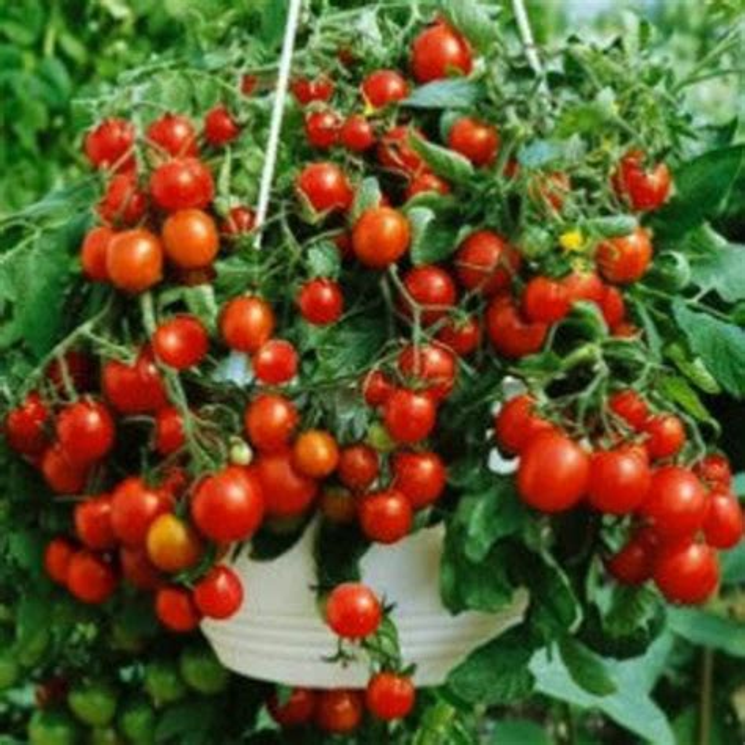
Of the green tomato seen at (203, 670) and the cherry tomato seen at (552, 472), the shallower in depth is the cherry tomato.
